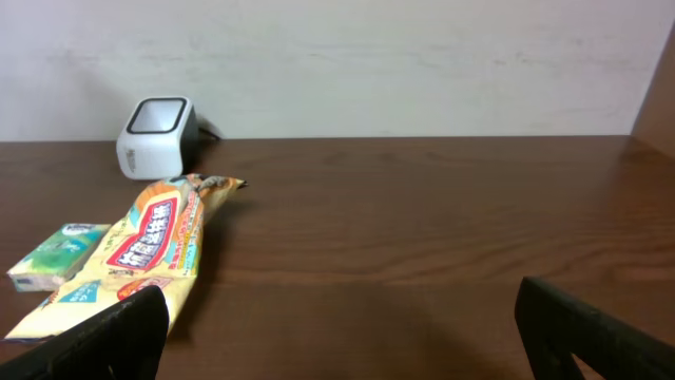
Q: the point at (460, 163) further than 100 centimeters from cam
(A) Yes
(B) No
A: (B) No
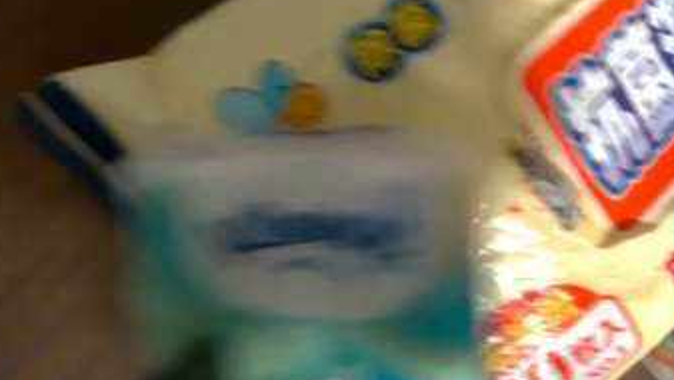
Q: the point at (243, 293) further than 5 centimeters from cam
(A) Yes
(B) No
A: (A) Yes
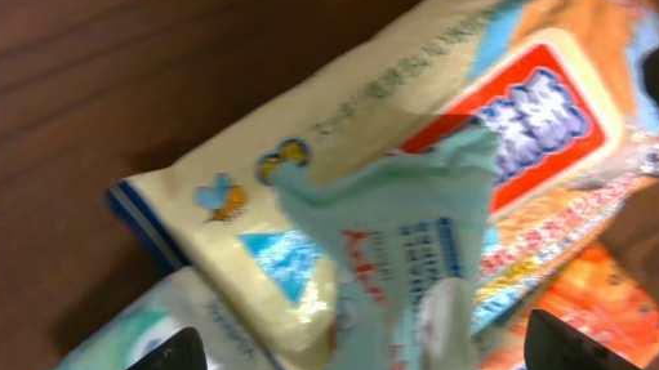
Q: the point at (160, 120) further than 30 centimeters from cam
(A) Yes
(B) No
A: (B) No
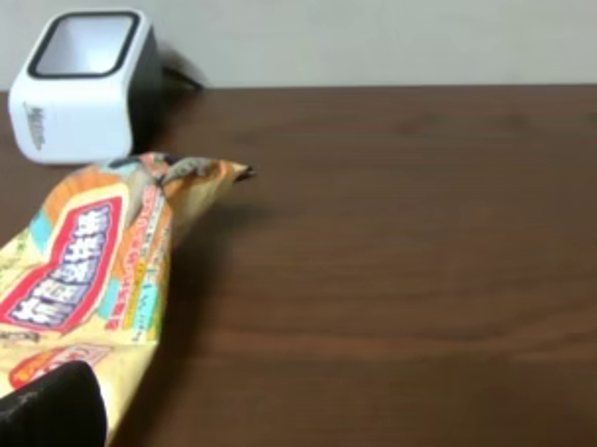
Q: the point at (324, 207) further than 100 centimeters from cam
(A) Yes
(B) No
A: (B) No
